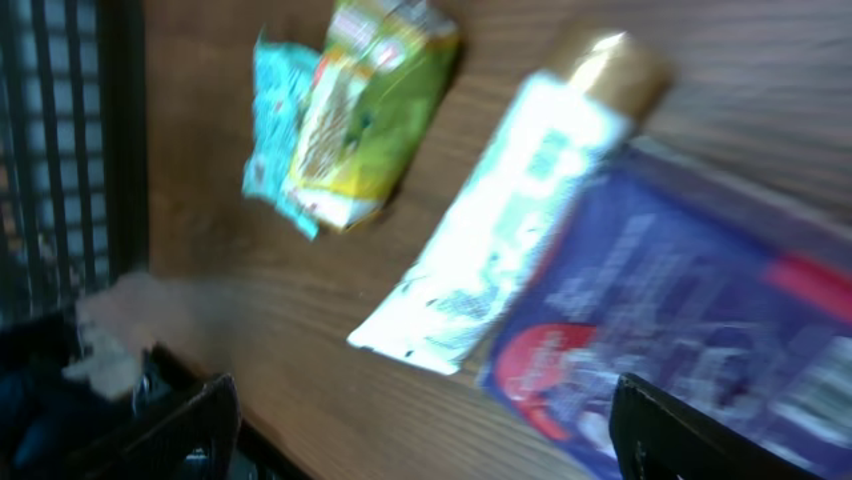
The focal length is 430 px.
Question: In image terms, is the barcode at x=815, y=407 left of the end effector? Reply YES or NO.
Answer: NO

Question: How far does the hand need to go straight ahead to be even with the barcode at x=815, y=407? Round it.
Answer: 3 centimeters

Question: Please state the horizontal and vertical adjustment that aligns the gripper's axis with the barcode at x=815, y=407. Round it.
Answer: right by 12 centimeters; down by 3 centimeters

